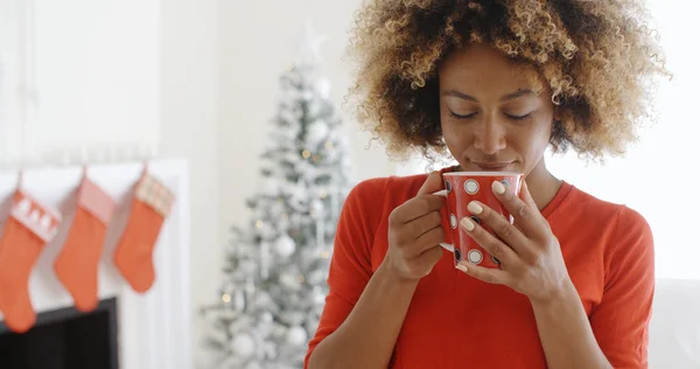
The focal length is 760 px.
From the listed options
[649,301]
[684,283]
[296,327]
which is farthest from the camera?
[296,327]

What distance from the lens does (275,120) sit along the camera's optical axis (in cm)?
300

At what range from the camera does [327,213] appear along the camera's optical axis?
3.02 meters

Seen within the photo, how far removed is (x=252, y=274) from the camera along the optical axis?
3023 mm

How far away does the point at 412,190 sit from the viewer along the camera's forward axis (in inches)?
45.4

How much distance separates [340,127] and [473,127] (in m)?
2.47

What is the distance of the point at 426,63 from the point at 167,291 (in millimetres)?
2404

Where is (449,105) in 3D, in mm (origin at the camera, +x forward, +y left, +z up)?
(1025, -134, 106)

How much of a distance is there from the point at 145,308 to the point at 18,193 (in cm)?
86

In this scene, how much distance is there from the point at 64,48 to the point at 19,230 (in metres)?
0.70

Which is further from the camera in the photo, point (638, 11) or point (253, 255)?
point (253, 255)

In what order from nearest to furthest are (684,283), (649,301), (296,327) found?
(649,301), (684,283), (296,327)

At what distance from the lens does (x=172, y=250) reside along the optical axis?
10.6 ft

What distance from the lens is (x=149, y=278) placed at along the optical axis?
9.79ft

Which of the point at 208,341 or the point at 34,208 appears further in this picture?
the point at 208,341

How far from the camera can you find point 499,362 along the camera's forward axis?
101 centimetres

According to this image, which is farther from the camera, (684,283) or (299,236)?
(299,236)

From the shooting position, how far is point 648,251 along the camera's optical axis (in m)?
1.06

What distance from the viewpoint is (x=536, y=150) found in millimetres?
1024

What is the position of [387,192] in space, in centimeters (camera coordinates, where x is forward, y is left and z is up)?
(115, -6, -1)

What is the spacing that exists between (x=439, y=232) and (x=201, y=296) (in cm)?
299

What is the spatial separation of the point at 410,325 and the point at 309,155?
6.49ft

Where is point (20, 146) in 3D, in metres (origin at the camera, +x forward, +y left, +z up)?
(2.57, 1.11, 0.13)
